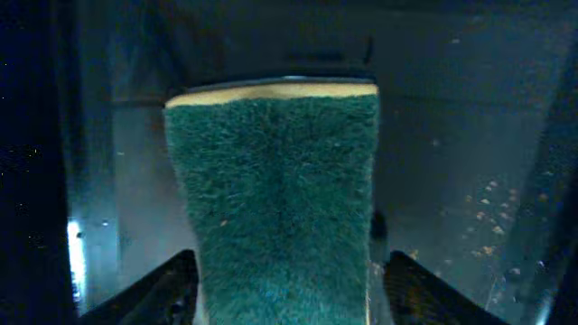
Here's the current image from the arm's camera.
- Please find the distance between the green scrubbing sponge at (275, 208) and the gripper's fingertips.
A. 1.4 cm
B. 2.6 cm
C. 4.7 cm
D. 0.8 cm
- B
